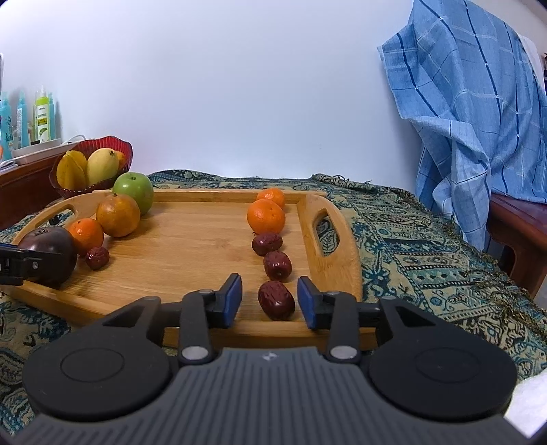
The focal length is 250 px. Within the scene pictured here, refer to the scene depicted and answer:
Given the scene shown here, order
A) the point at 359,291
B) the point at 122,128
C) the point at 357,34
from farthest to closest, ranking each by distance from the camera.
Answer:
the point at 122,128, the point at 357,34, the point at 359,291

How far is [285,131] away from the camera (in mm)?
648

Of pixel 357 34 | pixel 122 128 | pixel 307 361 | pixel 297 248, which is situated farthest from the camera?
pixel 122 128

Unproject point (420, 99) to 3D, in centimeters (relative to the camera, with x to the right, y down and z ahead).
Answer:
(38.8, -30.7, 52.6)

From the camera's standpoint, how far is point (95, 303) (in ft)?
0.448

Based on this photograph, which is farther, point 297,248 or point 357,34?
point 357,34

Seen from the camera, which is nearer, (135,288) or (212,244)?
(135,288)

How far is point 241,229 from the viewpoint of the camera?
0.286m

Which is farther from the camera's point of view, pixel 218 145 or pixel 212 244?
pixel 218 145

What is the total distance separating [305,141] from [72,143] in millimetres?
666

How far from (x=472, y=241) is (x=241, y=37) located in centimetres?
75.2

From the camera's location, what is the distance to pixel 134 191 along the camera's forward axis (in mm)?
286

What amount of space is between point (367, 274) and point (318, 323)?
0.142m

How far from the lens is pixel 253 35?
1.809 feet

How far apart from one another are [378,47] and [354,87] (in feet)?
0.449

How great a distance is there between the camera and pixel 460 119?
0.429m

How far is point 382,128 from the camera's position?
63.1 cm

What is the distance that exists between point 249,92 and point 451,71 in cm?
53.0

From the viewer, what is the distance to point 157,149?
0.675m

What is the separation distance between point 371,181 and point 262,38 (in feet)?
1.645

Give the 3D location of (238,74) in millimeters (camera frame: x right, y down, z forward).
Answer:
(-87, -381, 595)

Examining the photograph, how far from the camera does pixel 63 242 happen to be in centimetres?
16.7

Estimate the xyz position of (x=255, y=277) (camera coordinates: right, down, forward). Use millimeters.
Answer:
(-13, 48, 206)
